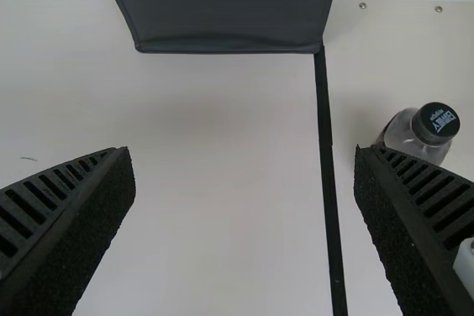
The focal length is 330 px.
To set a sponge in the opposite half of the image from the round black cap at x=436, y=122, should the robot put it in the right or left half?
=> left
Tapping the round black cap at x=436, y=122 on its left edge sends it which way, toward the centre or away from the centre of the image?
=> away from the centre
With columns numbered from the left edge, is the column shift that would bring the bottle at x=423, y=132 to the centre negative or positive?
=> negative
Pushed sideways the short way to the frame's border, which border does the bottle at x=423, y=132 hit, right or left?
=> right
